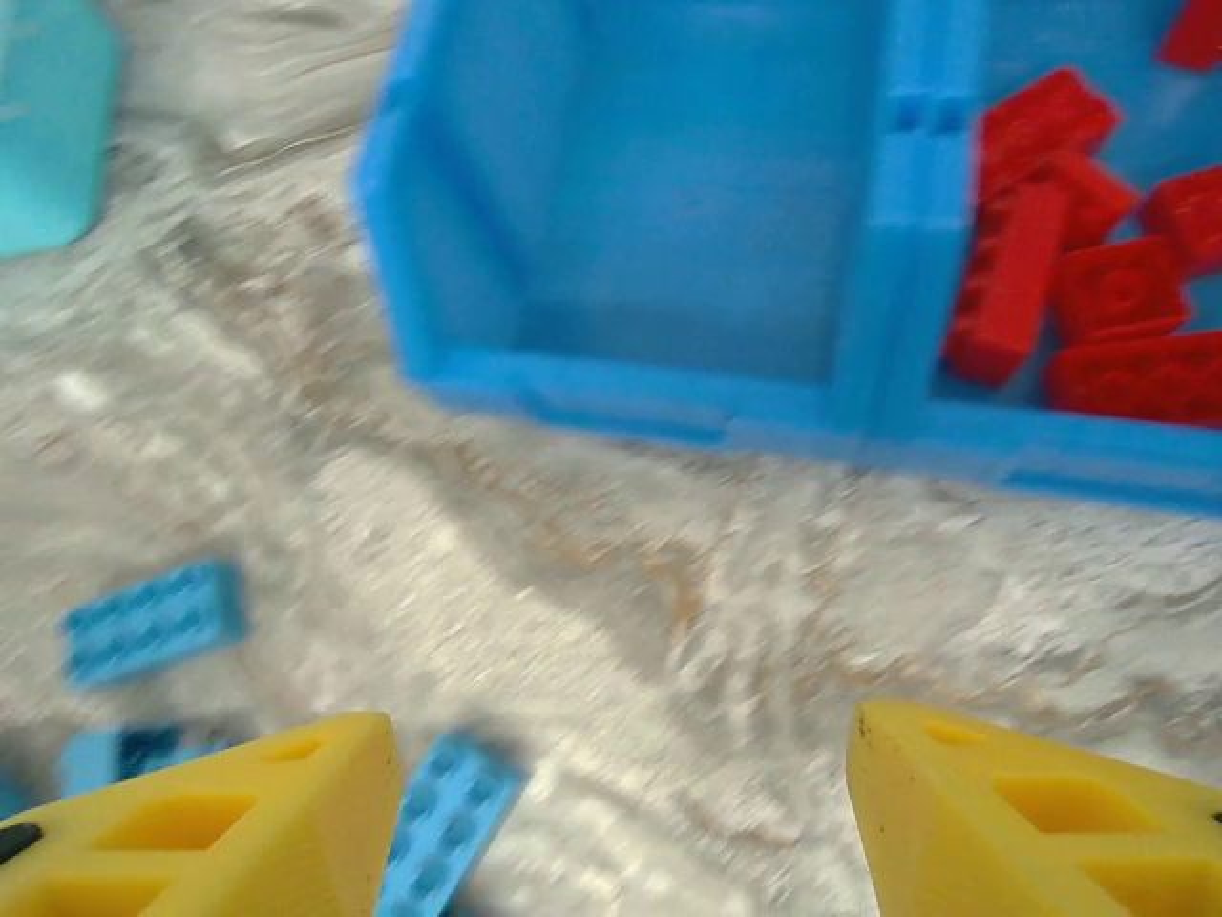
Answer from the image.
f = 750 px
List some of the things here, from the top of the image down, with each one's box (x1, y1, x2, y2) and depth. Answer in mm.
- blue toy brick: [0, 0, 122, 258], 354 mm
- blue plastic bin: [355, 0, 980, 458], 310 mm
- blue plastic bin: [865, 0, 1222, 514], 217 mm
- red toy brick: [980, 67, 1121, 201], 273 mm
- red toy brick: [1041, 151, 1140, 250], 251 mm
- red toy brick: [945, 181, 1069, 386], 244 mm
- red toy brick: [1054, 237, 1191, 346], 250 mm
- red toy brick: [1046, 331, 1222, 428], 243 mm
- blue toy brick: [61, 560, 246, 690], 278 mm
- blue toy brick: [57, 726, 231, 797], 256 mm
- blue toy brick: [376, 734, 525, 917], 244 mm

